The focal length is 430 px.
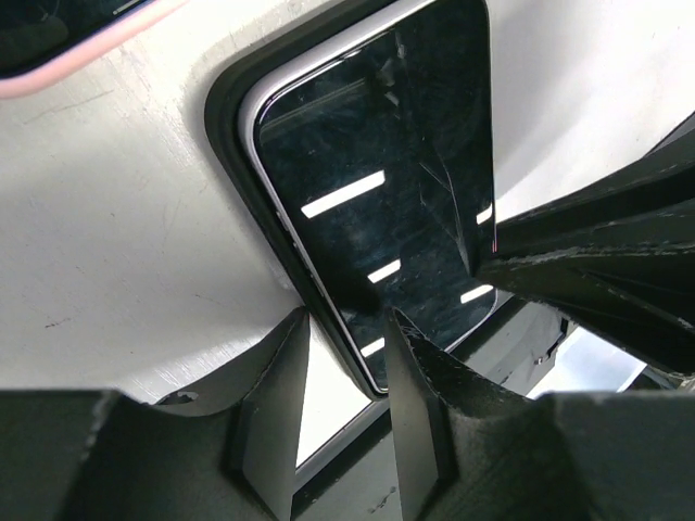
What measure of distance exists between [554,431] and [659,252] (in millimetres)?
112

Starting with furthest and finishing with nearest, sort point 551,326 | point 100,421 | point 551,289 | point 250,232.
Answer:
point 551,326
point 551,289
point 250,232
point 100,421

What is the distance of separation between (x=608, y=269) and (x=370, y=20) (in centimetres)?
10.5

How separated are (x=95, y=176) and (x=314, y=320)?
85mm

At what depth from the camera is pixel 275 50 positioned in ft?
0.31

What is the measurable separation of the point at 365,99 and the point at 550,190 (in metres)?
0.15

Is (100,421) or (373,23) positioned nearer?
(100,421)

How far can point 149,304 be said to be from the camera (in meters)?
0.11

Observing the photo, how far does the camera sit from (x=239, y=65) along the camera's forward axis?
93 millimetres

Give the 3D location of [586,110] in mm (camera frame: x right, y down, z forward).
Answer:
(113, -75, 202)

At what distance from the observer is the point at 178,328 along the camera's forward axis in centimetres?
11.9

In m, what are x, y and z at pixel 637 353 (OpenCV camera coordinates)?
(0.103, 0.031, 0.151)

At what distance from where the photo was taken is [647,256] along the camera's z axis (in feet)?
0.41

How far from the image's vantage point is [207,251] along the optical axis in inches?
4.44

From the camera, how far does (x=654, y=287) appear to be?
0.443ft

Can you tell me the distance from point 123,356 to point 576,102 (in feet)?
0.68

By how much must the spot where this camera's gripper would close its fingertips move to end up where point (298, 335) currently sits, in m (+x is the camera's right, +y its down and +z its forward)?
(-0.014, 0.004, -0.019)

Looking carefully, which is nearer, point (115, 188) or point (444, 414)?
point (444, 414)

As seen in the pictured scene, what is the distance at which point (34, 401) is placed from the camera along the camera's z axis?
3.3cm

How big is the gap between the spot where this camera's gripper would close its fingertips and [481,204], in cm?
6.4

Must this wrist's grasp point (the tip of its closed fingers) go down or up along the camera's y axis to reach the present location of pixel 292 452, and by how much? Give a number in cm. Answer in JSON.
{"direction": "down", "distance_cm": 3.5}

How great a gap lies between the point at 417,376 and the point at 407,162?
6.5cm

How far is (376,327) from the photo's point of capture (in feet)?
0.52

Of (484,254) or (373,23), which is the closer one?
(373,23)

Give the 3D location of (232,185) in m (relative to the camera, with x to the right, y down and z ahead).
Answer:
(-0.030, -0.021, 0.108)

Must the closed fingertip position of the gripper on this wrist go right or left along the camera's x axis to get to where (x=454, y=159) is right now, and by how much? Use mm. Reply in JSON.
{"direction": "right", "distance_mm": 35}

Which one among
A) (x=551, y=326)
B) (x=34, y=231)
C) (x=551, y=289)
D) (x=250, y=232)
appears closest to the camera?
(x=34, y=231)
